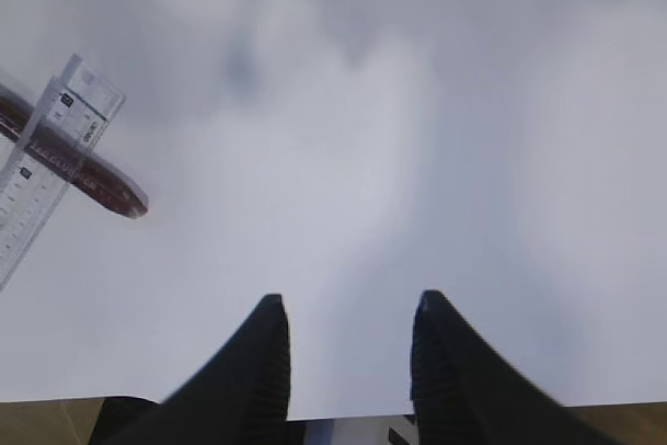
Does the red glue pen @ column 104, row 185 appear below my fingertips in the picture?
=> No.
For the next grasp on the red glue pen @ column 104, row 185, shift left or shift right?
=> Easy: left.
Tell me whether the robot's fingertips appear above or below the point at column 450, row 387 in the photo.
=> In the photo, the robot's fingertips are above the point at column 450, row 387.
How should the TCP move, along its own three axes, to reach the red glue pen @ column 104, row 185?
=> Move the gripper 0.114 m to the left, 0.030 m down and 0.142 m forward.
